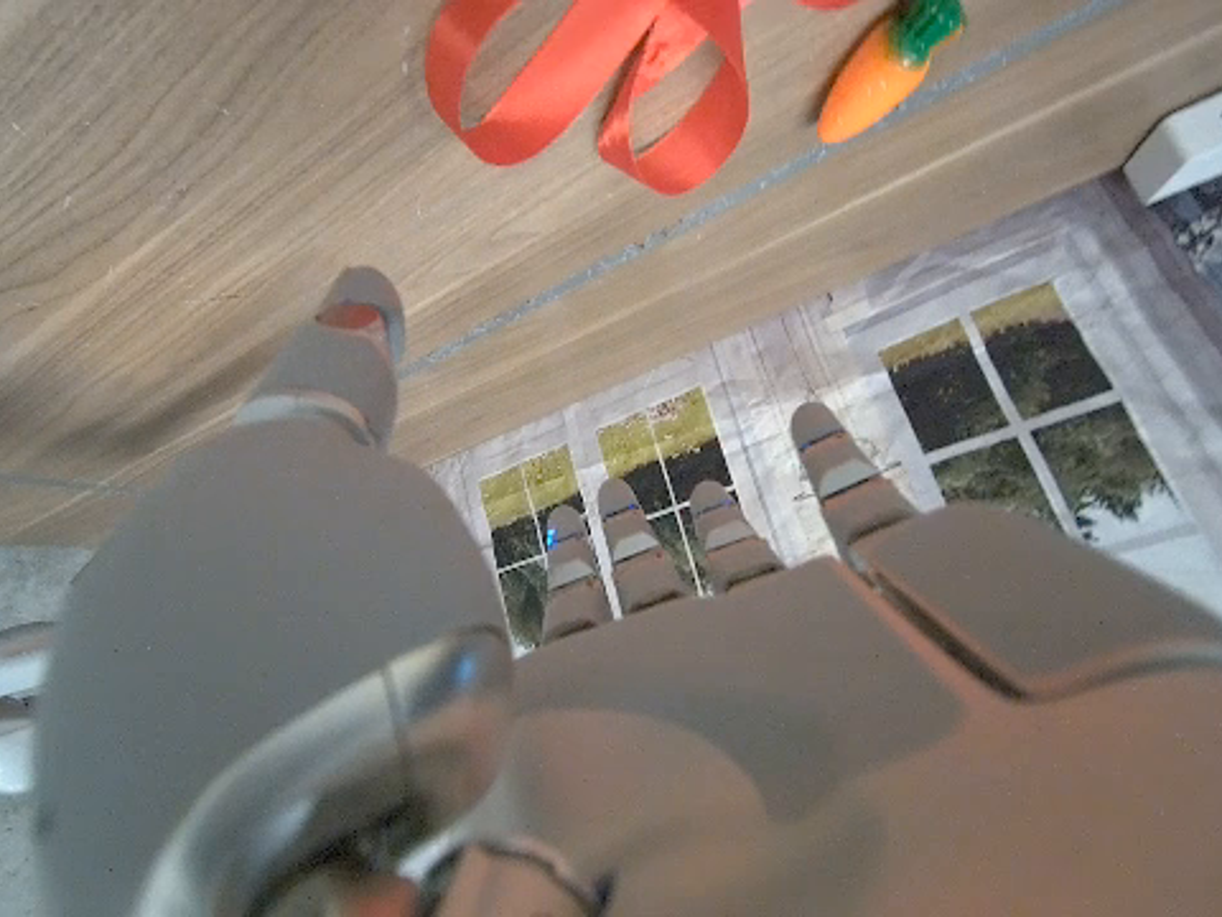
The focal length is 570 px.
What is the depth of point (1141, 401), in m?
0.530
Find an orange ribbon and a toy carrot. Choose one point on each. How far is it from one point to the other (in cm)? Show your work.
Orange ribbon: at (683, 164), depth ≈ 36.8 cm
Toy carrot: at (882, 75), depth ≈ 34.2 cm
Difference in the image plane ≈ 11.9 cm
Depth difference = 36.8 - 34.2 = 2.6 cm
Straight-line distance = √(difference in the image plane² + depth difference²) = √(11.9² + 2.6²) = 12.2 cm
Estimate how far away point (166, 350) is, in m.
0.454
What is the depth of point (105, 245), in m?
0.346
